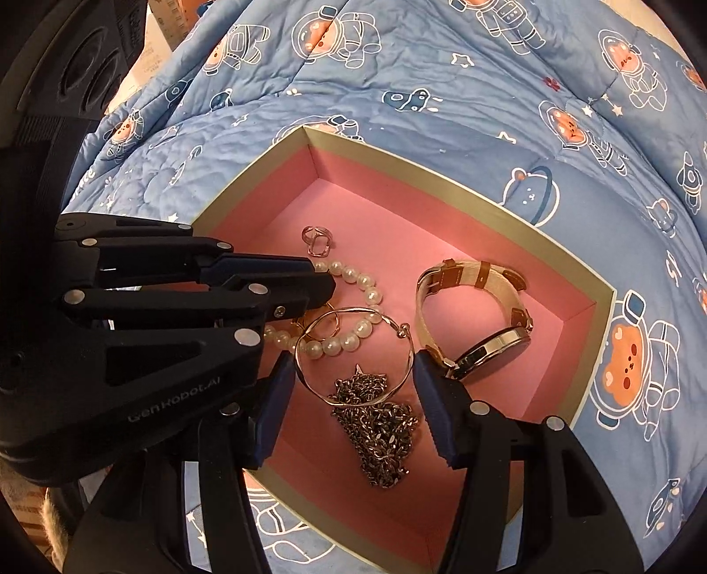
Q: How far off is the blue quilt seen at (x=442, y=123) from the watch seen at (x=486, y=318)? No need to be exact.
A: Approximately 175 millimeters
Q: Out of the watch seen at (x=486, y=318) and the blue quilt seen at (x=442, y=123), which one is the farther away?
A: The blue quilt
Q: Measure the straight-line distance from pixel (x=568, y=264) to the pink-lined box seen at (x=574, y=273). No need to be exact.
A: Approximately 6 millimeters
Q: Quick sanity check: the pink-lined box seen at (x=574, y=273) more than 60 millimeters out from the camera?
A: Yes
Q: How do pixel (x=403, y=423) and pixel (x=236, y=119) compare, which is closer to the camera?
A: Pixel (x=403, y=423)
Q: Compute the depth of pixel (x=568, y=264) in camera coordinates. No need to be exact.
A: Approximately 94 millimeters
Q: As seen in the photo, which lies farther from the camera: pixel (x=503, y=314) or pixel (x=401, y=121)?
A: Pixel (x=401, y=121)
